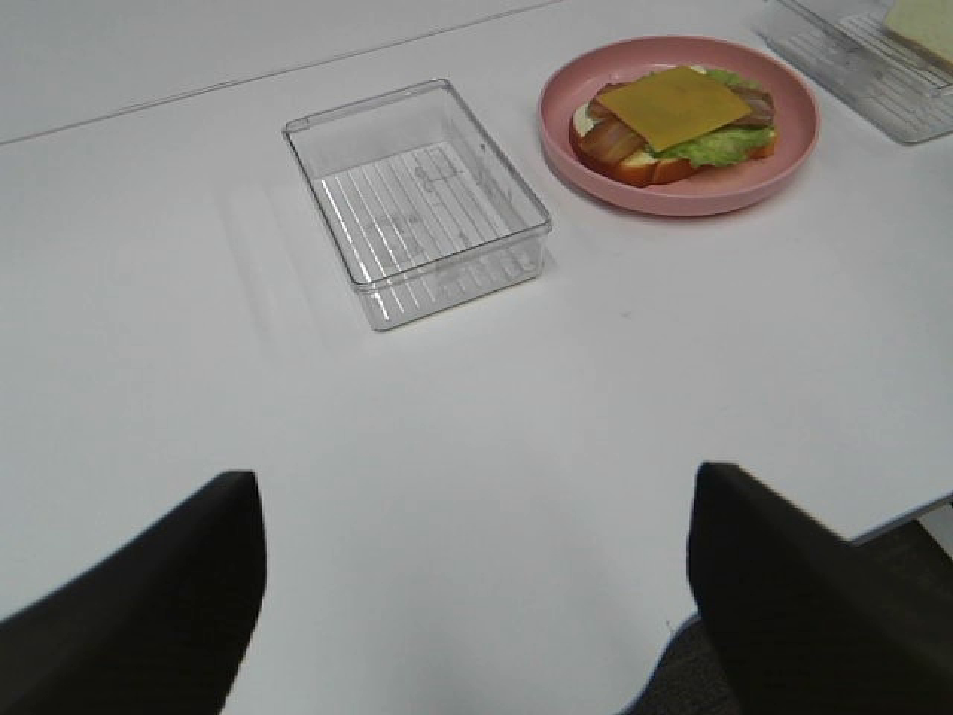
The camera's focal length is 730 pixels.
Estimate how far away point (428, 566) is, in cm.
36.8
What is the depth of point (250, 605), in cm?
11.3
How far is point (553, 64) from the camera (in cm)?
66.9
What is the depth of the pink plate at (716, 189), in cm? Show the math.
Real span ≈ 20.3 cm
Edge pixels: (541, 125), (818, 125)
Apparent span = 818 - 541 = 277 px
Distance from the camera = focal length · real span / apparent span = 730 · 20.3 / 277 = 53.5 cm
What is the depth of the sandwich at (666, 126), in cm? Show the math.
Real span ≈ 15.4 cm
Edge pixels: (574, 150), (771, 99)
Apparent span = √((771 - 574)² + (150 - 99)²) = 203 px
Distance from the camera = focal length · real span / apparent span = 730 · 15.4 / 203 = 55.4 cm
